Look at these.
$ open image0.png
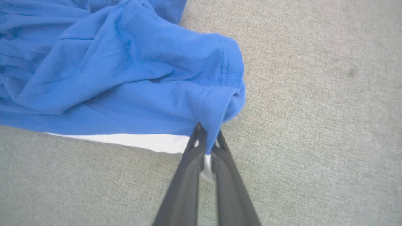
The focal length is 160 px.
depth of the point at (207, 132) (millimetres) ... 92
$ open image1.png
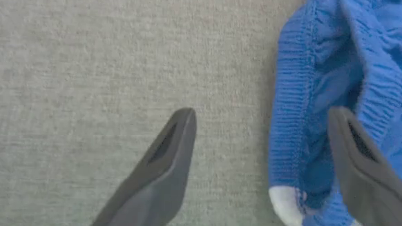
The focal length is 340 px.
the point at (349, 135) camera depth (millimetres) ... 93
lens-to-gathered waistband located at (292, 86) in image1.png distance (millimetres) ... 153
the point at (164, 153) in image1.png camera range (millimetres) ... 97
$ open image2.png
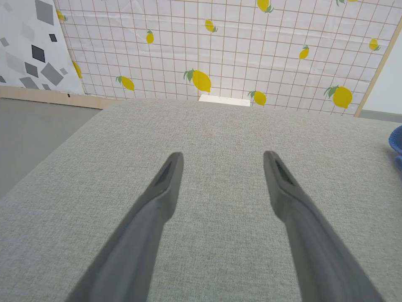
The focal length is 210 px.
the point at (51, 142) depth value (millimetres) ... 923
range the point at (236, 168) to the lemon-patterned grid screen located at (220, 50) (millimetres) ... 681
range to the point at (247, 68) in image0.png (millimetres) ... 157
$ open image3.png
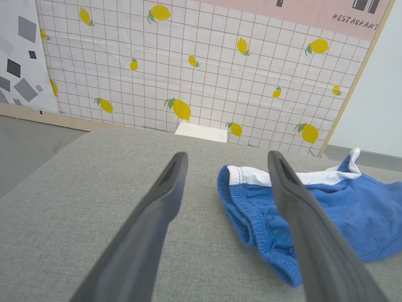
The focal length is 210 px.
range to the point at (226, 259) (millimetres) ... 217
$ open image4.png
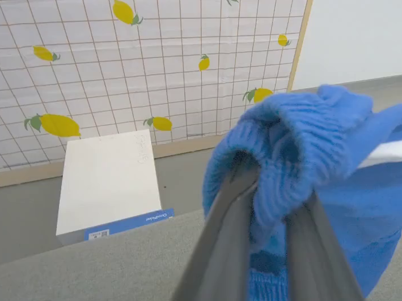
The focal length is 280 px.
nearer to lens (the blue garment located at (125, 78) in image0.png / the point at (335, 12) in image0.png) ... blue garment located at (125, 78) in image0.png
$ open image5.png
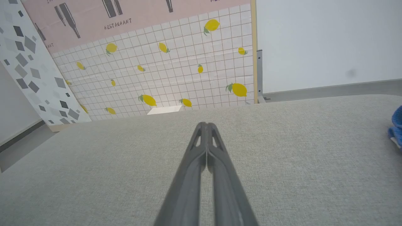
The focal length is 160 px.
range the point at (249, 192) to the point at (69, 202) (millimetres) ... 282
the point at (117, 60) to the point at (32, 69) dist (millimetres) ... 743
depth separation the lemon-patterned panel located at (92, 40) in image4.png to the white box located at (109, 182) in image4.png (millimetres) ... 108
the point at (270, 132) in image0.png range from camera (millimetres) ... 142
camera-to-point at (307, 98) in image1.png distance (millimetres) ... 149
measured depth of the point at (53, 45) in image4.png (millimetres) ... 658
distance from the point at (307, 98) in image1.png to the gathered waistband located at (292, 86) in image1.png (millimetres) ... 9
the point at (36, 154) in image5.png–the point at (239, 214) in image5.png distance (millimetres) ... 617
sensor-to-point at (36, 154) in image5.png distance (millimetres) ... 423
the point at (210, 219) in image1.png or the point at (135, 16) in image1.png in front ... point at (210, 219) in image1.png
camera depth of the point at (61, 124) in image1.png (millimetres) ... 155
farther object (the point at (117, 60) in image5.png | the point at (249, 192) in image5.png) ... point at (117, 60) in image5.png
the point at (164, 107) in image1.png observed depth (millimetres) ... 163
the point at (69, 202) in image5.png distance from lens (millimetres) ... 240
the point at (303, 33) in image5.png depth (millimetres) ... 852
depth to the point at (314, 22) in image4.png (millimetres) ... 937
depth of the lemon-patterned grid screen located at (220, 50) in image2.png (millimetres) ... 789
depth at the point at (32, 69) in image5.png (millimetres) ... 1074
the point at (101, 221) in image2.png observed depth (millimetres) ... 204
